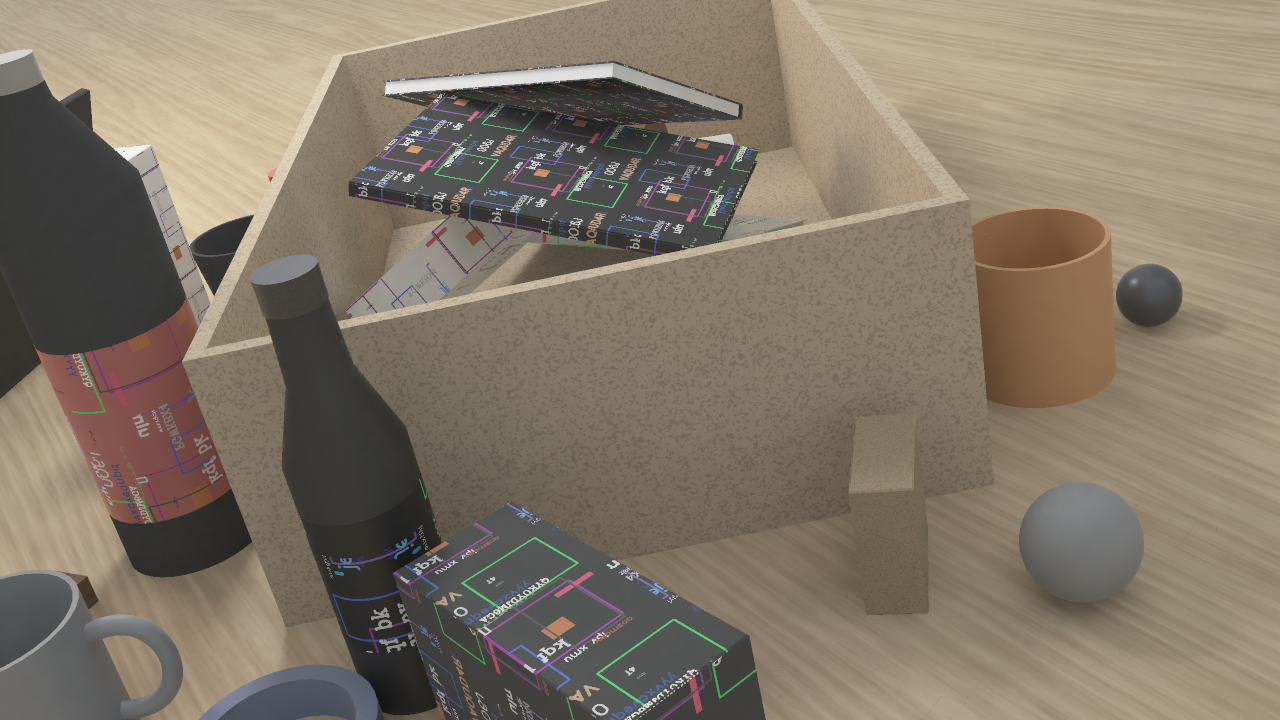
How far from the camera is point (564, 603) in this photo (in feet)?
1.909

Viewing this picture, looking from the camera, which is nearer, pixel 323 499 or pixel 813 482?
pixel 323 499

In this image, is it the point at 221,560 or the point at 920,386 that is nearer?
the point at 920,386

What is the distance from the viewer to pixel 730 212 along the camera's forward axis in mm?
875

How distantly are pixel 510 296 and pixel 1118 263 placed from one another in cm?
48.4

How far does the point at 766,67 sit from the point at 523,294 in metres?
0.630

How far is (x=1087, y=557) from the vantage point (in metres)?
0.628

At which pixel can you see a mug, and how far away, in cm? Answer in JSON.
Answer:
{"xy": [71, 654], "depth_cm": 65.5}

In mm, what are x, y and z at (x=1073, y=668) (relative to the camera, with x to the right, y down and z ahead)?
(196, 139, 623)

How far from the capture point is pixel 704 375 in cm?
71.5

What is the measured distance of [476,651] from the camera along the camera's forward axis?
587 mm

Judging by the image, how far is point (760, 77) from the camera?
125.0cm

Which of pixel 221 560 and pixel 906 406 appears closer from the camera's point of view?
pixel 906 406

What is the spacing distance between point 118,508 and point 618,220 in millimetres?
346

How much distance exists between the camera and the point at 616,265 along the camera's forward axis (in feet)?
2.271

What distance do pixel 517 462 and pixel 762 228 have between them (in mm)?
369

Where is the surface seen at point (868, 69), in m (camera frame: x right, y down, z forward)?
(0.241, -0.306, 1.453)

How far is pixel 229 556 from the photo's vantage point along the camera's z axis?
0.842 m

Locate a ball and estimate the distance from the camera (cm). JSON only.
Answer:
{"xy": [1149, 295], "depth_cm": 85.2}
